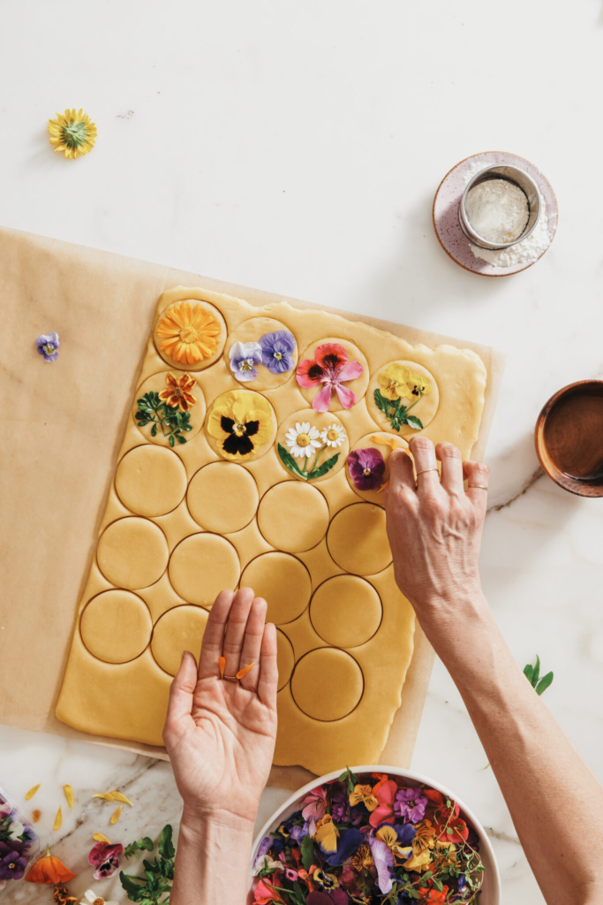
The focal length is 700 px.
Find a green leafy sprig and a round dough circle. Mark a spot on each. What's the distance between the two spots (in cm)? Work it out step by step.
Green leafy sprig: at (305, 472), depth: about 55.6 cm
Round dough circle: at (348, 384), depth: about 56.2 cm
Gap in the image plane: about 7.8 cm
Depth gap = 56.2 - 55.6 = 0.6 cm
Distance = sqrt(gap in the image plane^2 + depth gap^2) = sqrt(7.8^2 + 0.6^2) = 7.8 cm
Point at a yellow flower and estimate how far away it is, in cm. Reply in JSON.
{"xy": [239, 422], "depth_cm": 55.6}
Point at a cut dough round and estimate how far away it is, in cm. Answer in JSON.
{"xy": [279, 585], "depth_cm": 55.0}
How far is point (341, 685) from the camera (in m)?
0.546
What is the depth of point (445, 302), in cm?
58.2
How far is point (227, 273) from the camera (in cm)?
57.7
